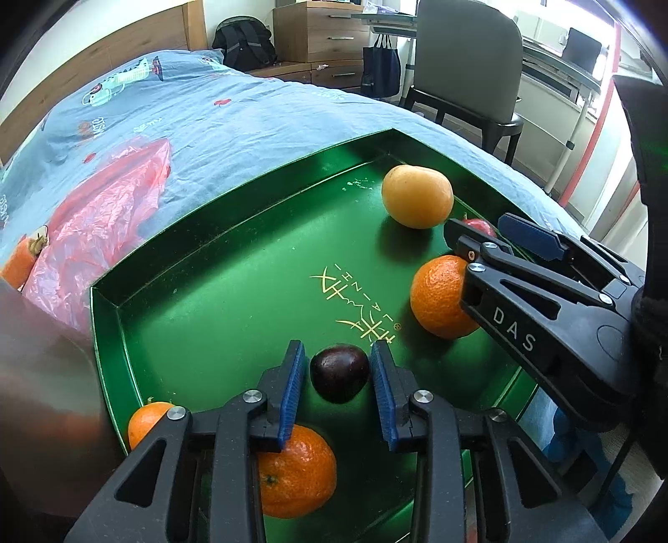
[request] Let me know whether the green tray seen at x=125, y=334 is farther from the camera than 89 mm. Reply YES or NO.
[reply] YES
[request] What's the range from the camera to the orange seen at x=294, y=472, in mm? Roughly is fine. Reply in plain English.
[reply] Measured from the camera, the orange seen at x=294, y=472 is 73 mm away.
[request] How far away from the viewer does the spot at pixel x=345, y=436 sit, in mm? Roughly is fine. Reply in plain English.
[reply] The spot at pixel x=345, y=436 has a depth from the camera of 111 mm.
